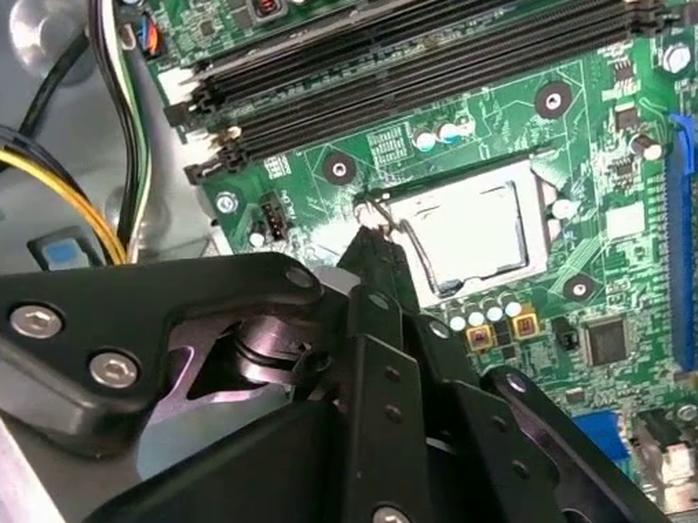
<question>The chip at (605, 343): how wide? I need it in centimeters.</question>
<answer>Around 1.6 cm, I'd say.</answer>
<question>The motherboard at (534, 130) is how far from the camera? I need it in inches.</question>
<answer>7.4 in or so.</answer>
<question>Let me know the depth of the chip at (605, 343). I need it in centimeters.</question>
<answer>The depth is 22.7 cm.</answer>
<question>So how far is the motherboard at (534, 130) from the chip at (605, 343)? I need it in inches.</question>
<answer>~3.8 in</answer>
